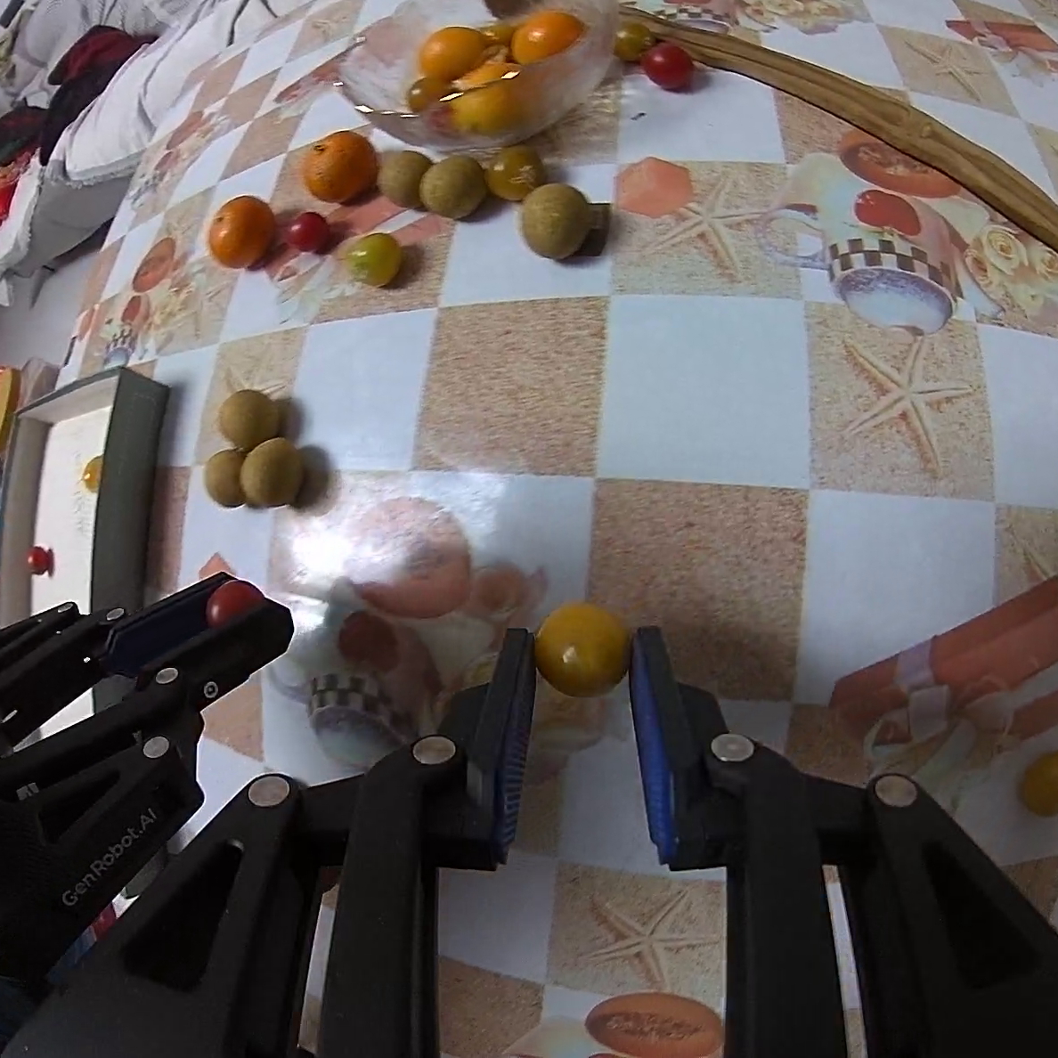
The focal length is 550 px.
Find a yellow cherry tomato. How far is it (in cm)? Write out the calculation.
Position in the image: (581, 649)
Opposite edges: (534, 650), (629, 650)
Apparent span = 629 - 534 = 95 px
Real span ≈ 2.0 cm
Depth = focal length × real span / apparent span = 550 × 2.0 / 95 = 11.6 cm
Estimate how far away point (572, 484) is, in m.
0.174
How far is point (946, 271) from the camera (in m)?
0.152
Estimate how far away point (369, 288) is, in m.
0.206
